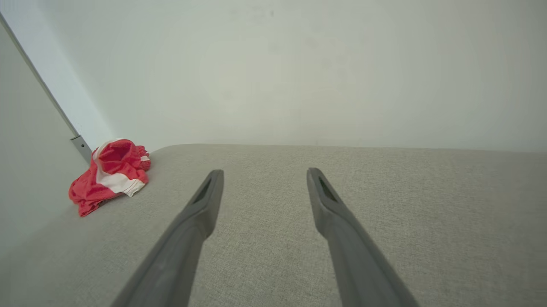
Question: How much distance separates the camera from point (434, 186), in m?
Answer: The depth is 0.226 m.

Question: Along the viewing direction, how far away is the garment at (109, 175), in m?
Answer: That's 0.400 m.

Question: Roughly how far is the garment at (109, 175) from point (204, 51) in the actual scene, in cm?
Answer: 38.9 cm

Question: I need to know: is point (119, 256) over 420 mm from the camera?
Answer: no

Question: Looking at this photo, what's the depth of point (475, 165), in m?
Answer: 0.241 m, roughly.

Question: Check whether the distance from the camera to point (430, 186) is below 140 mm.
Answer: no

